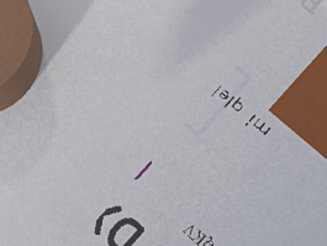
How far away from the viewer does point (98,154) sit in m?
=> Approximately 0.179 metres
I want to know how far point (207,228) is from point (109,26). Give it in m.
=> Approximately 0.089 metres
Camera-to-point (87,140) range in m?
=> Approximately 0.180 metres
What's the depth to point (109,26) in m?
=> Approximately 0.192 metres
What's the 3D distance point (161,4) to point (98,154) in m?
=> Approximately 0.067 metres
